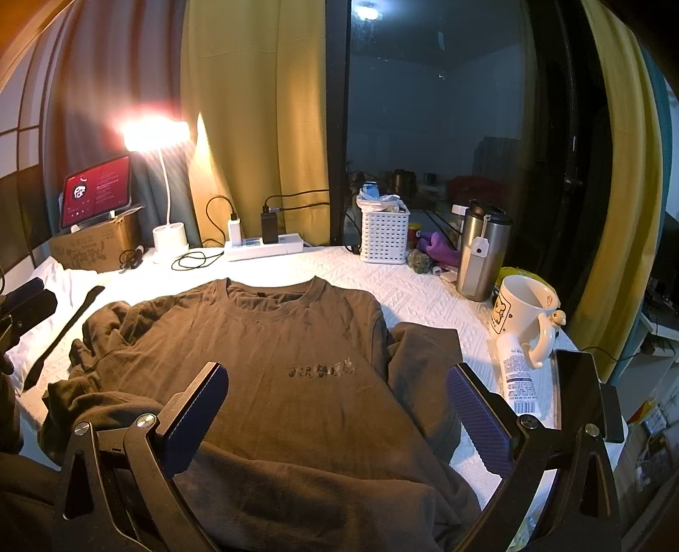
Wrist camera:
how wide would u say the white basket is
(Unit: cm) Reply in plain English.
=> The physical width of the white basket comes out to 9 cm.
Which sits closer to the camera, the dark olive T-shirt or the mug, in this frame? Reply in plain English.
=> Between the dark olive T-shirt and the mug, the one that comes first in depth is the dark olive T-shirt.
